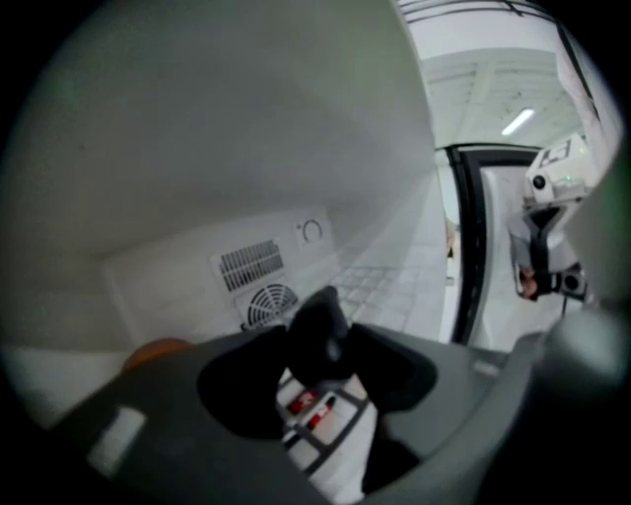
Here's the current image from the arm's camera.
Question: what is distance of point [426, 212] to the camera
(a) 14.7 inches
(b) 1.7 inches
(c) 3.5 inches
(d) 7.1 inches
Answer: d

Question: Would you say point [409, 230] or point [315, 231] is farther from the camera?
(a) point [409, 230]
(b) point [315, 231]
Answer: b

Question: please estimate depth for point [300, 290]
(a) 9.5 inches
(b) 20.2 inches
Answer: a

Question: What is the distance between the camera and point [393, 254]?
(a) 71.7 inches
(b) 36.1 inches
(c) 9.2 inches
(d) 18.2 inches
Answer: c

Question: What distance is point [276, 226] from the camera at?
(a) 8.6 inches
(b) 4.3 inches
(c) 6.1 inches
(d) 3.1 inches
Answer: a

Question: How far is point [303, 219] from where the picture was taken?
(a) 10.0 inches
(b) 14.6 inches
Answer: a

